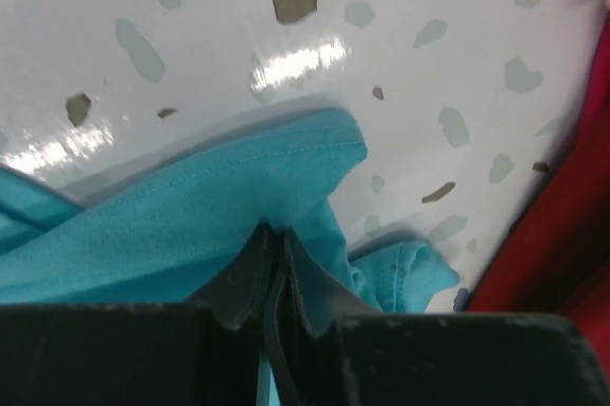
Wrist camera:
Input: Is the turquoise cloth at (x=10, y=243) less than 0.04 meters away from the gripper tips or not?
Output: no
